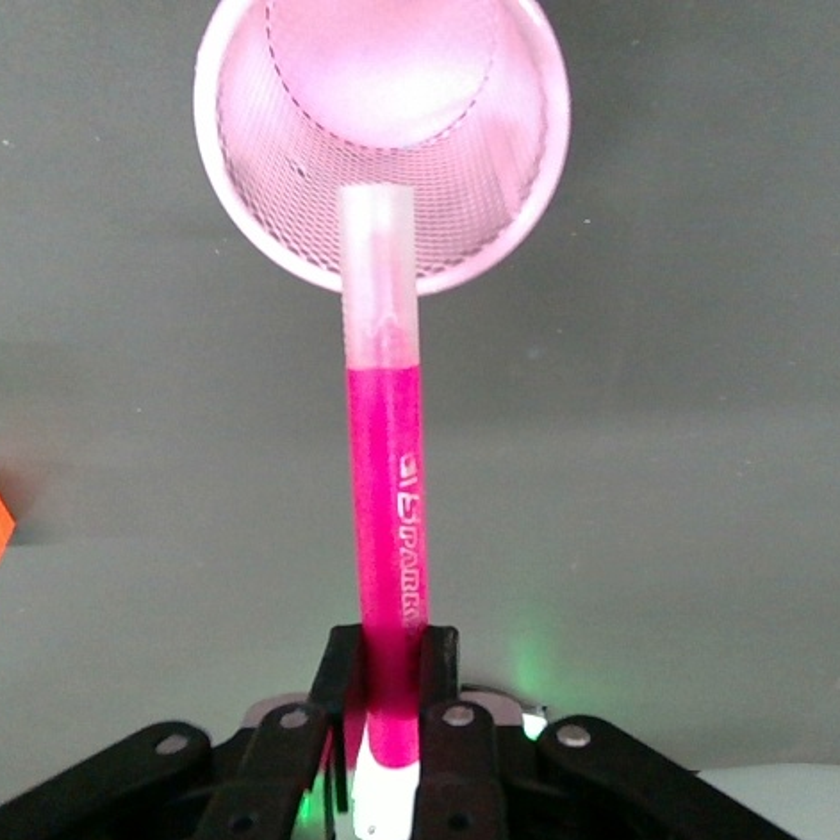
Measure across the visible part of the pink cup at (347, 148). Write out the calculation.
Real size ≈ 9.1 cm
Edge pixels: (198, 148), (568, 148)
Size in pixels = 568 - 198 = 370 px
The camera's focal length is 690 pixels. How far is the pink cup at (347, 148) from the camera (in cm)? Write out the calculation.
Distance from the camera = focal length * real size / size in pixels = 690 * 9.1 / 370 = 17.0 cm
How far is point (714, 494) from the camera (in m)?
0.423
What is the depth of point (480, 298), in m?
0.316
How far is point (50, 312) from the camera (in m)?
0.305
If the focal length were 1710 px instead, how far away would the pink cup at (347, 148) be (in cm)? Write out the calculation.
Distance from the camera = focal length * real size / size in pixels = 1710 * 9.1 / 370 = 42.1 cm
